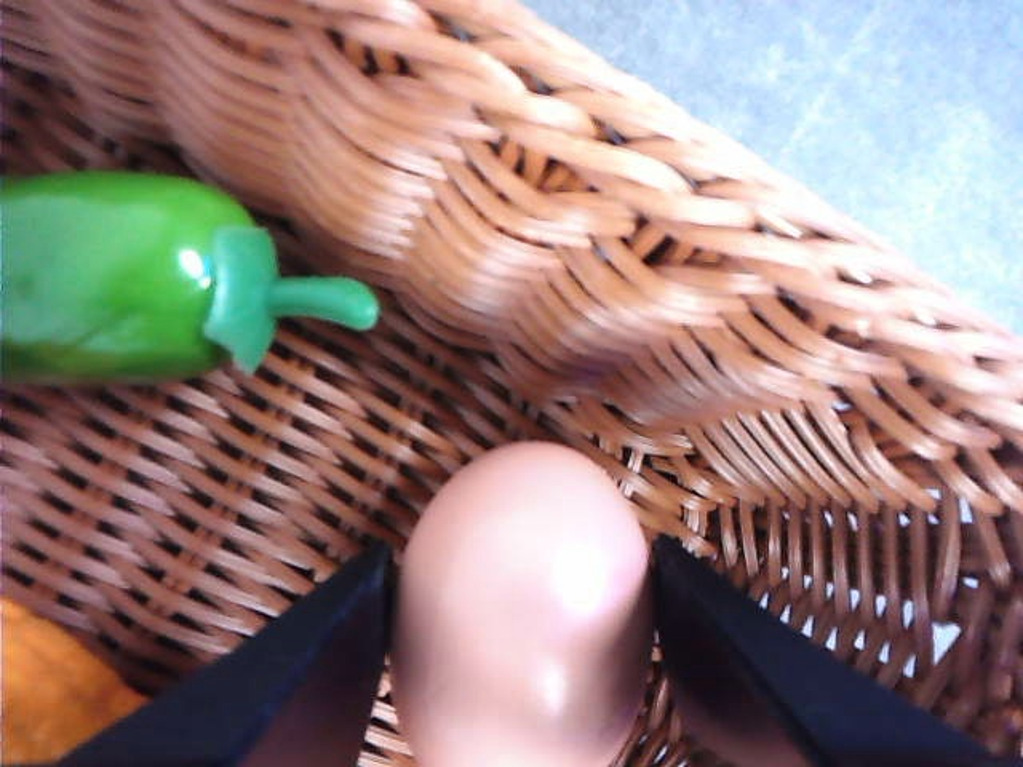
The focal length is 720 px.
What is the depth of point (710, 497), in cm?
14.6
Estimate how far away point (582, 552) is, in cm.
11.1
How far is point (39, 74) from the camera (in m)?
0.124
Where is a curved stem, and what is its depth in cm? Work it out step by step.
Position in the image: (326, 299)
Opposite edges: (268, 290), (377, 308)
Size in pixels = sqrt((377 - 268)**2 + (308 - 290)**2) = 110 px
Actual size ~ 1.6 cm
Depth = focal length * actual size / size in pixels = 720 * 1.6 / 110 = 10.5 cm
